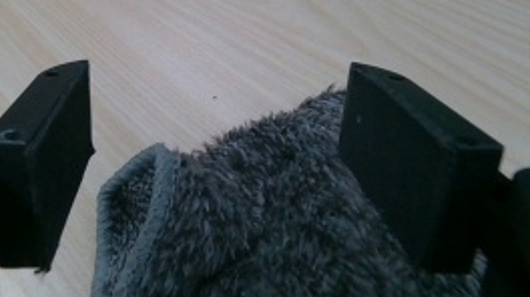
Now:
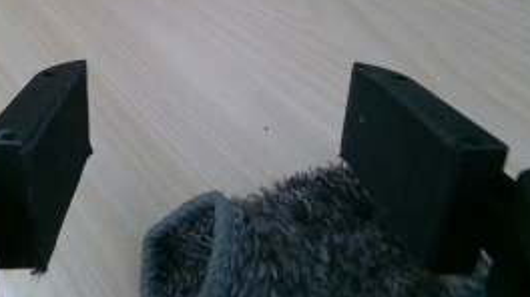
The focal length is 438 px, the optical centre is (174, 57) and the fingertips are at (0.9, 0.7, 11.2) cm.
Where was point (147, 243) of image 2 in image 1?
[101, 197]
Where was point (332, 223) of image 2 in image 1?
[266, 169]
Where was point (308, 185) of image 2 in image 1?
[243, 136]
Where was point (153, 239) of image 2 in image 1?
[106, 193]
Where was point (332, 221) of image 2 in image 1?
[266, 167]
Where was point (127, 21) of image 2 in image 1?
[87, 9]
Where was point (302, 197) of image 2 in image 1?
[238, 147]
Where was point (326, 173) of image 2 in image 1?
[258, 124]
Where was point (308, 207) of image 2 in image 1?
[243, 156]
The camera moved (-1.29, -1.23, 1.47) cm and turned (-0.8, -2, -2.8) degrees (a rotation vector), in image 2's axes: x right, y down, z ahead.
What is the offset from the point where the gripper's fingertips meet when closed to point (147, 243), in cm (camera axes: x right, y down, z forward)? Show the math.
In image 1: (101, 197)
Lens distortion: small
Corrected for the turn = (101, 197) rotated by (0.8, 2, 2.8) degrees = (110, 186)
Shift in y = 186 - 243 = -57 px
Pixels from centre = 186 - 57 = 129 px
Depth = (focal length * move down - pixels from centre * move ahead) / shift = (438 * (-1.23) - 129 * 1.47) / (-57) = (-538.74 - 189.63) / (-57) = -728.37 / (-57) = 12.8 cm
Right of the camera = (x - centre x) * depth / focal length = (147 - 174) * 12.8 / 438 = -0.8 cm
Down from the camera = (y - centre y) * depth / focal length = (243 - 57) * 12.8 / 438 = 5.4 cm
Offset = (right, down, depth) - fingertips = (-0.8, 5.4, 12.8) - (0.9, 0.7, 11.2) = (-1.7, 4.7, 1.6) cm
Would the fingertips close on that exact spot? no
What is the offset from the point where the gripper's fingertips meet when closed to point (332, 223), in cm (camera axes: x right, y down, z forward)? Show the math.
In image 1: (266, 169)
Lens distortion: small
Corrected for the turn = (266, 169) rotated by (0.8, 2, 2.8) degrees = (276, 168)
Shift in x = 276 - 332 = -56 px
Pixels from centre = 276 - 174 = 102 px
Depth = (focal length * move right - pixels from centre * move ahead) / shift = (438 * (-1.29) - 102 * 1.47) / (-56) = (-565.02 - 149.94) / (-56) = -714.96 / (-56) = 12.8 cm
Right of the camera = (x - centre x) * depth / focal length = (332 - 174) * 12.8 / 438 = 4.6 cm
Down from the camera = (y - centre y) * depth / focal length = (223 - 57) * 12.8 / 438 = 4.9 cm
Offset = (right, down, depth) - fingertips = (4.6, 4.9, 12.8) - (0.9, 0.7, 11.2) = (3.7, 4.2, 1.6) cm
Would the fingertips close on that exact spot? no
